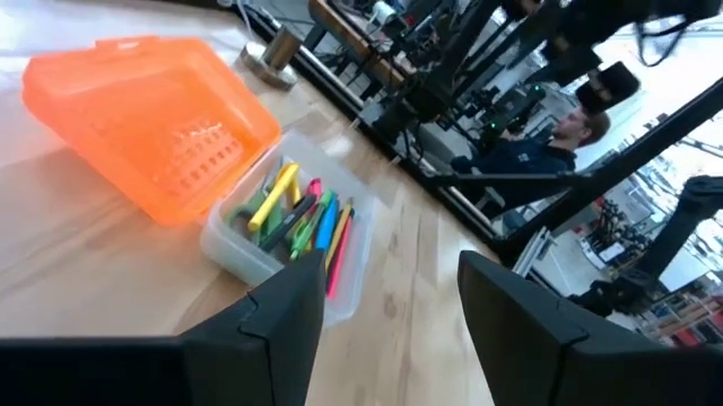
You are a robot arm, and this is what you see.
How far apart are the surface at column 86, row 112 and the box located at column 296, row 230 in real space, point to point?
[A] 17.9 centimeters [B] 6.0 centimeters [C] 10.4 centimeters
A
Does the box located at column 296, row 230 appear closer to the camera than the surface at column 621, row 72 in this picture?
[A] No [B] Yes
B
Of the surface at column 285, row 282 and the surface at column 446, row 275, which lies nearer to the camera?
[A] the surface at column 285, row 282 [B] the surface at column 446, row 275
A
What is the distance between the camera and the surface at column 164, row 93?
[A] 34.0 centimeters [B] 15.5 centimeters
A
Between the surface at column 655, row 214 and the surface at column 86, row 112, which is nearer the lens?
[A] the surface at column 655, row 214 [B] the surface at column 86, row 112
B
